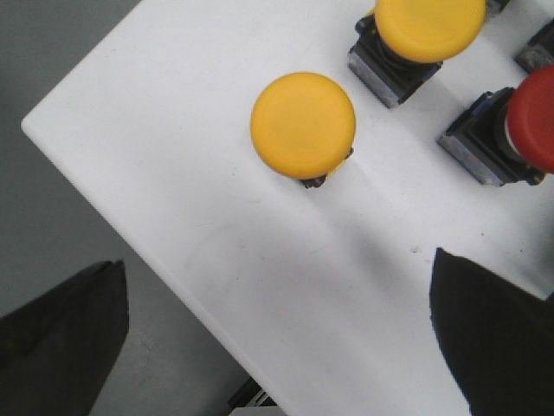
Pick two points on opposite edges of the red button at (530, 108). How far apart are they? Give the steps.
Actual size ≈ 3.0 cm
Endpoints: (530, 75), (530, 164)
Apparent size = 164 - 75 = 89 px
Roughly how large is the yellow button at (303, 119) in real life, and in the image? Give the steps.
Actual size ≈ 3.7 cm
Endpoints: (303, 73), (303, 178)
Apparent size = 178 - 73 = 105 px
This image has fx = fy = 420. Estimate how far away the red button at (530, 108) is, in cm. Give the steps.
Depth = focal length · actual size / apparent size = 420 · 3.0 / 89 = 14.2 cm
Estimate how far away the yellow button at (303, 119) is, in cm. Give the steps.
Depth = focal length · actual size / apparent size = 420 · 3.7 / 105 = 14.8 cm
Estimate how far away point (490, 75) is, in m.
0.22
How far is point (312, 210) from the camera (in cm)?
22.2
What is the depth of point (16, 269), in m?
1.00
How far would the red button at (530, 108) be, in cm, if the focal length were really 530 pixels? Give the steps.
Depth = focal length · actual size / apparent size = 530 · 3.0 / 89 = 17.9 cm
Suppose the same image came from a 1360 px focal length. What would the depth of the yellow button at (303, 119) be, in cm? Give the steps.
Depth = focal length · actual size / apparent size = 1360 · 3.7 / 105 = 47.9 cm
